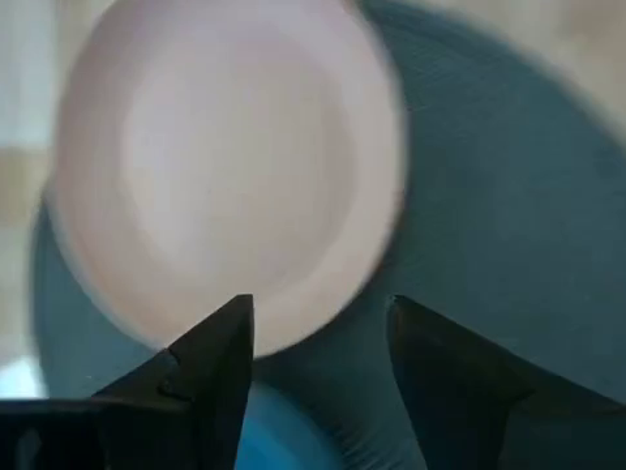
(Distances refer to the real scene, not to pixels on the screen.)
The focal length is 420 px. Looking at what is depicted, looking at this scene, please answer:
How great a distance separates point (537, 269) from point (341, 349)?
9.8cm

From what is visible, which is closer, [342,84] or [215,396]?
[215,396]

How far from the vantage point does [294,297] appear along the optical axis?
221 mm

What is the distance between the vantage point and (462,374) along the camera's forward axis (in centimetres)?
7.2

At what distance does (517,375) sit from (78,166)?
246 mm

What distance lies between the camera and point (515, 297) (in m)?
0.190

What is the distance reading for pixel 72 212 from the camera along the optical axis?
23.8 cm

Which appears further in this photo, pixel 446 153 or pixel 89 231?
pixel 89 231

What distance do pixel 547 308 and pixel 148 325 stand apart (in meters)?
0.197

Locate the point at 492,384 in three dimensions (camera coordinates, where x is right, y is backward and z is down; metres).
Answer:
(0.027, -0.064, 0.022)

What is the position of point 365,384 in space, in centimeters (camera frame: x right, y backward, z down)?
(2.6, -21.5, 7.6)

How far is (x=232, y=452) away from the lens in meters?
0.083

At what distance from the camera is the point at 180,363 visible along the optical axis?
0.221 feet

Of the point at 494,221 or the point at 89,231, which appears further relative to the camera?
the point at 89,231

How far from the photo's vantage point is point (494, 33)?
0.185m

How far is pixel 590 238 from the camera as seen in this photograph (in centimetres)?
18.0

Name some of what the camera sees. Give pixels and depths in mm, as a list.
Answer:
- plate [227,170]: 226 mm

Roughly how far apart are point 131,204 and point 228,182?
0.065 meters
